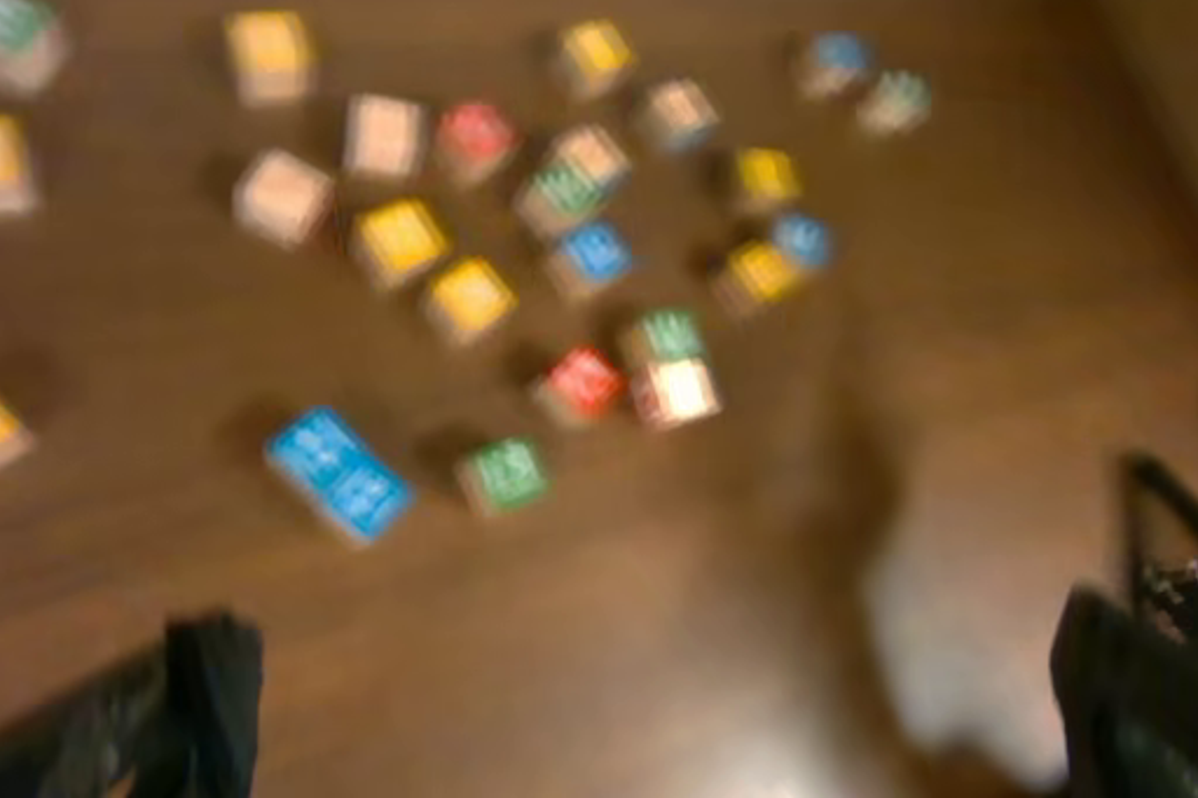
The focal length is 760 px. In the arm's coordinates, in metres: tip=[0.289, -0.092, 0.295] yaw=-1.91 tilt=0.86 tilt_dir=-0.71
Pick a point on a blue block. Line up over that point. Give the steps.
Blue block: pixel (321, 457)
Going straight down, the gripper lands at: (373, 638)
Error right in the picture ≈ -0.036 m
Error up in the picture ≈ 0.080 m
Picture right, in the arm's axes = (cos(yaw), sin(yaw)) = (cos(-1.91), sin(-1.91)) = (-0.333, -0.943)
Picture up, in the arm's axes = (-sin(yaw), cos(yaw)) = (0.943, -0.333)
Move = error right · picture right + error up · picture up = -0.036 · (-0.333, -0.943) + 0.080 · (0.943, -0.333) = (0.087, 0.007) m
Goal = tip + move = (0.289, -0.092) + (0.087, 0.007) = (0.376, -0.085) m
Length of the move = √(0.087² + 0.007²) = 0.087 m
Lined up before the move (within 0.02 m)? 0.087 ≥ 0.02, so no
